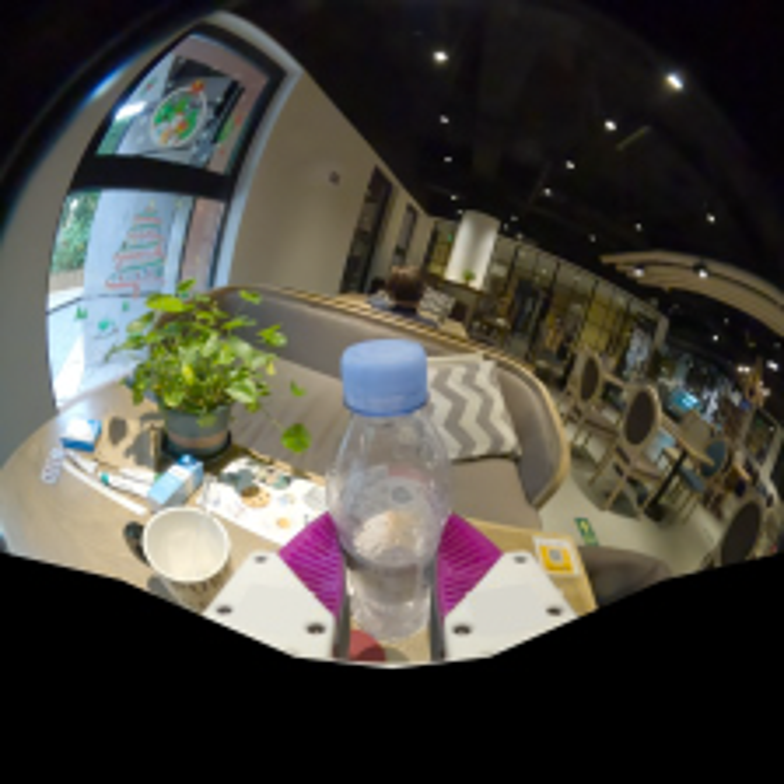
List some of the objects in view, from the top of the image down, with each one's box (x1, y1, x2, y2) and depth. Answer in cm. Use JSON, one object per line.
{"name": "green potted plant", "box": [108, 280, 312, 458], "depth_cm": 36.7}
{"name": "gray sofa", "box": [214, 287, 570, 528], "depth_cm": 142.2}
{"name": "wooden chair", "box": [574, 354, 620, 448], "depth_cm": 238.0}
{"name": "chevron pillow", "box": [427, 360, 522, 462], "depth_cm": 114.0}
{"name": "wooden chair", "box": [588, 385, 665, 518], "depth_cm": 171.2}
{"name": "blue and white box", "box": [147, 455, 203, 508], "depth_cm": 34.4}
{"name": "white cup", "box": [126, 508, 231, 612], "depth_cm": 23.5}
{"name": "yellow and white card", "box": [532, 539, 581, 578], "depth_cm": 46.8}

